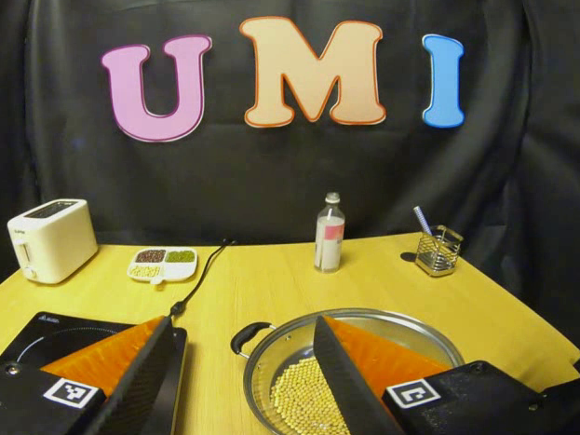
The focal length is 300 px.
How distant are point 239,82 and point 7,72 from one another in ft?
2.29

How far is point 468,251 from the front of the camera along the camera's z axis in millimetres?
899

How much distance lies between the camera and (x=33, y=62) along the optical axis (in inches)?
19.96

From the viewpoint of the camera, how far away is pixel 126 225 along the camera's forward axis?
757mm

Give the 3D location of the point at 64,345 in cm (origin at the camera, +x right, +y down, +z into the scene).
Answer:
(-30.0, 21.7, 29.2)

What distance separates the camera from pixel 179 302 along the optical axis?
50.5 centimetres

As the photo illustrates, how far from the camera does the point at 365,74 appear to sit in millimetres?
628

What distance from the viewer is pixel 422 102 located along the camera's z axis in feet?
2.18

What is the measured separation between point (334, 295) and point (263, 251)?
25.5 cm

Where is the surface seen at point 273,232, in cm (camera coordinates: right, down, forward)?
(-4.4, 4.6, 79.2)

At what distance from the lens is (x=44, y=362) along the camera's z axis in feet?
0.80

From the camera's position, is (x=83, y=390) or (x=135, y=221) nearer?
(x=83, y=390)

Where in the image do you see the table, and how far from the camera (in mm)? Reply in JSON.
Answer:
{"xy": [265, 288], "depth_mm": 597}

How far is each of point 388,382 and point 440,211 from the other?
83.1 centimetres

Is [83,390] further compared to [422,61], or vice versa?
[422,61]

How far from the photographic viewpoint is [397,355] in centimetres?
11.1

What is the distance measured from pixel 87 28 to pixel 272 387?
3.307ft

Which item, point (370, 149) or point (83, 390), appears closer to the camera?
point (83, 390)
